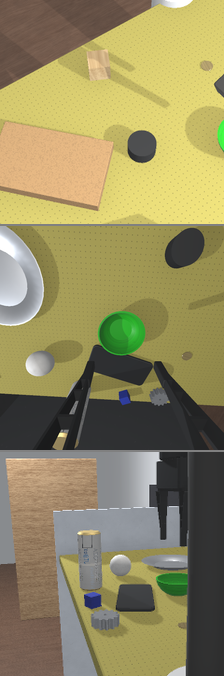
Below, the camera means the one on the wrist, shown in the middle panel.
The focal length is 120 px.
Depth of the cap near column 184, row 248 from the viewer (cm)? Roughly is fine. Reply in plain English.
In this image, the depth of the cap near column 184, row 248 is roughly 19 centimetres.
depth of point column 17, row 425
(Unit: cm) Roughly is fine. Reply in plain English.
Measured from the camera, point column 17, row 425 is 54 centimetres away.
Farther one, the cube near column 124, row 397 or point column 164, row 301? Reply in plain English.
Checking the cube near column 124, row 397 against point column 164, row 301, the farther from the camera turns out to be the cube near column 124, row 397.
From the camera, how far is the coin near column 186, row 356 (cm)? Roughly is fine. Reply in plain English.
Measured from the camera, the coin near column 186, row 356 is 29 centimetres away.
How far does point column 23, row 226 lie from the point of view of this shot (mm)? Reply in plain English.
The range from the camera to point column 23, row 226 is 202 millimetres.
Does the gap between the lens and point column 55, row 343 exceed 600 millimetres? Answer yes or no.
no
